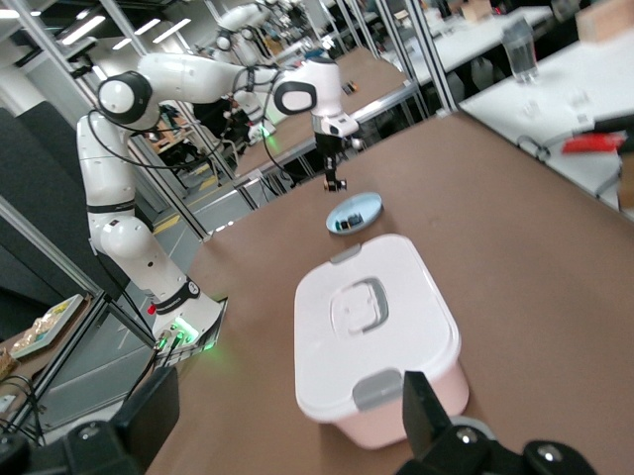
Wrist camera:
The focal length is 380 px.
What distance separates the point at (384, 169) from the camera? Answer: 1338 mm
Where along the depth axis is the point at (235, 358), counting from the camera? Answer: 915 mm
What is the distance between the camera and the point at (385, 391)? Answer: 464 mm
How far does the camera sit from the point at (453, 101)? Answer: 1437 mm
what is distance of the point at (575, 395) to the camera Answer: 497 mm
